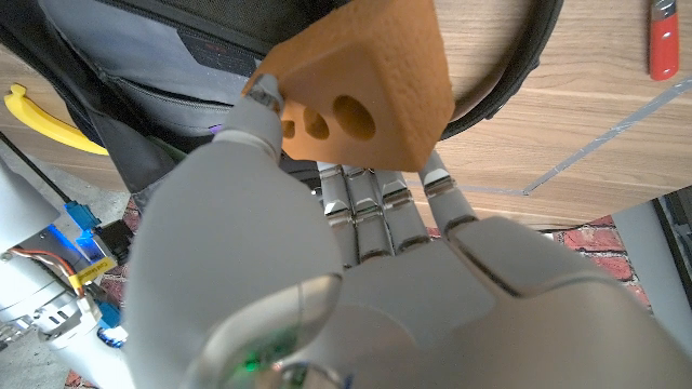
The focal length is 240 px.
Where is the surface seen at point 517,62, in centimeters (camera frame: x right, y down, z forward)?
(16.5, -11.9, 22.4)

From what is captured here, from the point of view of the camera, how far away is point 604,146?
0.349 metres

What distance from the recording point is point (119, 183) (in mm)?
737

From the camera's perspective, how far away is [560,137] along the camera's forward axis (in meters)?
0.345

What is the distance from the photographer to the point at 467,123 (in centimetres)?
28.0

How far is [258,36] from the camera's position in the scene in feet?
0.548

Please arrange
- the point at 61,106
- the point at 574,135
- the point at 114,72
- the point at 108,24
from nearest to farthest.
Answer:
the point at 108,24 < the point at 114,72 < the point at 574,135 < the point at 61,106

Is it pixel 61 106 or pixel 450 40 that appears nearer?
pixel 450 40

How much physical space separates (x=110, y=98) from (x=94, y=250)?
6.26 inches

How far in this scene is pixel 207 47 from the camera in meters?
0.193

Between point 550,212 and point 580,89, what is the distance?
1.222ft

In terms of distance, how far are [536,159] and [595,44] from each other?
195 millimetres

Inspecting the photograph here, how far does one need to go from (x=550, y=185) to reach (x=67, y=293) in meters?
0.675

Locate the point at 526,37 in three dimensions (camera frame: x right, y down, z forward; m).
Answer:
(0.164, -0.132, 0.212)

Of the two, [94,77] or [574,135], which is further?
[574,135]

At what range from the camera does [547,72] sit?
0.263 metres

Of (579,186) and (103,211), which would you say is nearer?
(579,186)

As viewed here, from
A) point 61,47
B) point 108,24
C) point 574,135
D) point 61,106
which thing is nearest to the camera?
point 108,24

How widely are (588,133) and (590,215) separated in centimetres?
32.4

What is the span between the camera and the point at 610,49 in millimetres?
234

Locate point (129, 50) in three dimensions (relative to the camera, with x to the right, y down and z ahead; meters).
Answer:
(-0.187, -0.122, 0.213)

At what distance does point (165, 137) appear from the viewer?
35.1 centimetres

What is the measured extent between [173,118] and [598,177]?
0.672 metres
